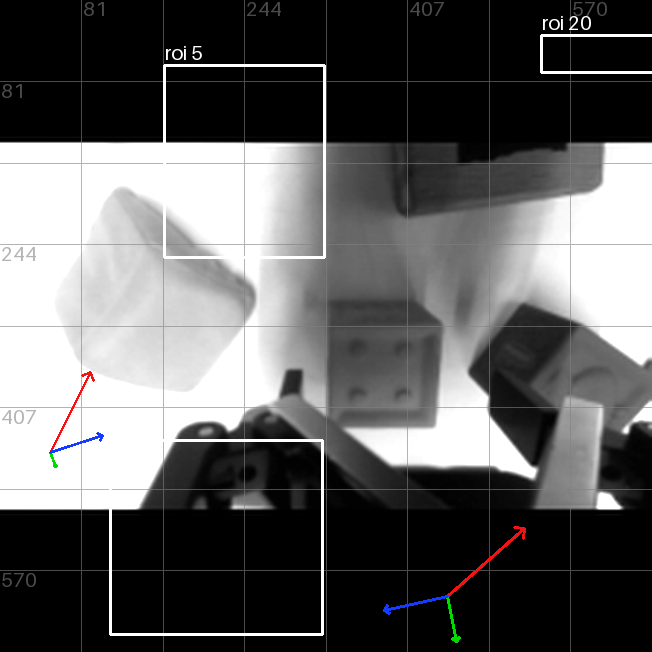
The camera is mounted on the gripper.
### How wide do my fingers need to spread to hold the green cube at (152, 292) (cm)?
9 centimetres

